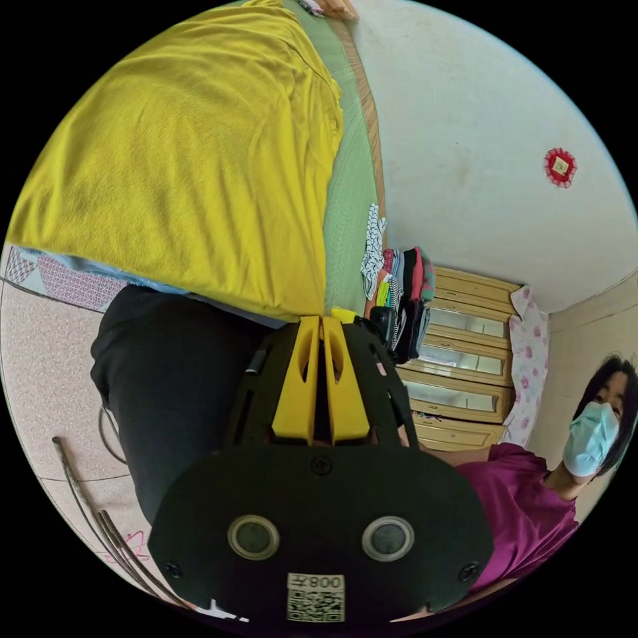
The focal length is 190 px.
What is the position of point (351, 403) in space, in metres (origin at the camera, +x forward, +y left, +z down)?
(0.071, -0.011, 0.032)

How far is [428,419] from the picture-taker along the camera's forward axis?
5.141 feet

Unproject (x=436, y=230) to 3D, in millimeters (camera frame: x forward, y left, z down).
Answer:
(1328, -991, -821)

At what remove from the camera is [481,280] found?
1.604m

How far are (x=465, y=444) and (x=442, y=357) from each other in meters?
0.995

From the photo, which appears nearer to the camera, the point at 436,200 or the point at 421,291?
the point at 436,200

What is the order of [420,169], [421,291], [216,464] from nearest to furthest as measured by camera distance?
[216,464] → [420,169] → [421,291]

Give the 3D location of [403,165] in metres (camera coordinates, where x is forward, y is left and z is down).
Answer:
(0.859, -0.510, -1.005)

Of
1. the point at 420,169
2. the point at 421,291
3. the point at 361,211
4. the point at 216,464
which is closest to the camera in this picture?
the point at 216,464

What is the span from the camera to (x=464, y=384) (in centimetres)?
158.6

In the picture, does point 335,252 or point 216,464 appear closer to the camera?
point 216,464

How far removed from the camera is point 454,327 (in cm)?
170.5

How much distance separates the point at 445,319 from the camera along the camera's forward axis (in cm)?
175.0

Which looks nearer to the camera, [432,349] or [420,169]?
[420,169]

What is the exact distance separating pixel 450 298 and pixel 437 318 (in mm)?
250

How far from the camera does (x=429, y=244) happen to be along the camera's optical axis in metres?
1.547

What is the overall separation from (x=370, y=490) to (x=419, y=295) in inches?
63.14

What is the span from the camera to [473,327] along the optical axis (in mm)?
1607

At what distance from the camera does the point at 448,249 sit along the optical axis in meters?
1.527

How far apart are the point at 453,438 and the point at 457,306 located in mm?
1386

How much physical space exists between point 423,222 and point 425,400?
170.6 centimetres

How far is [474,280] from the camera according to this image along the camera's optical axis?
64.48 inches

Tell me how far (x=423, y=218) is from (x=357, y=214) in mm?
1107
